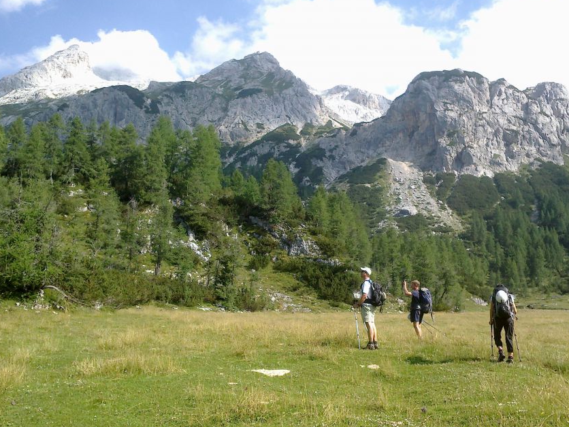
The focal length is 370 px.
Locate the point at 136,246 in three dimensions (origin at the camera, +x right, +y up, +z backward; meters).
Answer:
(-16.80, -3.69, -42.41)

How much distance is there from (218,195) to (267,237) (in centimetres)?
1174

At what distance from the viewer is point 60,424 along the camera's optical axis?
5.90 m

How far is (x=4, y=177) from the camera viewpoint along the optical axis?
45880mm

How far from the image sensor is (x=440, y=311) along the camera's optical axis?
5331 centimetres

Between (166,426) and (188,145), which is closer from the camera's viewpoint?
(166,426)

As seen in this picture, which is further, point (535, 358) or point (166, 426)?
point (535, 358)

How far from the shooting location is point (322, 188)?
7932cm

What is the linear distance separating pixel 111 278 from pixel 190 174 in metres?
33.5

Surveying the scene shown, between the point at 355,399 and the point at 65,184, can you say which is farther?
the point at 65,184

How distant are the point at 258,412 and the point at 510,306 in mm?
8397

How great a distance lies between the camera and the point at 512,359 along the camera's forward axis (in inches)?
407

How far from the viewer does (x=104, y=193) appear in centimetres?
4847

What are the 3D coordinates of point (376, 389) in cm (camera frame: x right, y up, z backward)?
(191, -364, -771)

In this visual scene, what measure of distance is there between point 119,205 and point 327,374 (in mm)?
48576

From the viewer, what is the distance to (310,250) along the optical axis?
57.6 metres

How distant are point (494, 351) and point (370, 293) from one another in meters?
4.44

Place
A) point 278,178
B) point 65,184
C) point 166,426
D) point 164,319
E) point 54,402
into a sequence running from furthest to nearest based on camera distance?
point 278,178 > point 65,184 > point 164,319 > point 54,402 > point 166,426

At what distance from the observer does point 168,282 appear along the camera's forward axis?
114 feet

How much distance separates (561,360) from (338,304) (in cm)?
3622

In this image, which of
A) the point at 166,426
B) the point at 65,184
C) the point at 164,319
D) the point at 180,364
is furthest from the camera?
the point at 65,184

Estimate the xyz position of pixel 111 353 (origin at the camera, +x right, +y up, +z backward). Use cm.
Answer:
(-511, -415, -1117)

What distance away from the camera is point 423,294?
46.9ft
